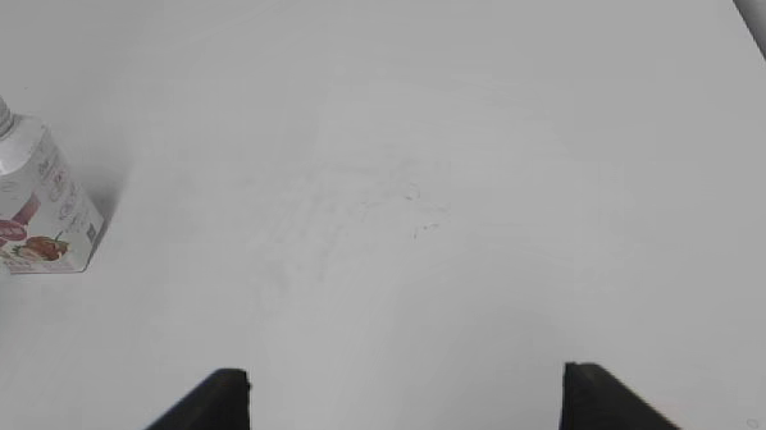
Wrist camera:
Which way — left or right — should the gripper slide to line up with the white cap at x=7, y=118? left
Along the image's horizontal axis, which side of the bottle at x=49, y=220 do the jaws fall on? right
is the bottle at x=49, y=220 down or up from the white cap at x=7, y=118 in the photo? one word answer down
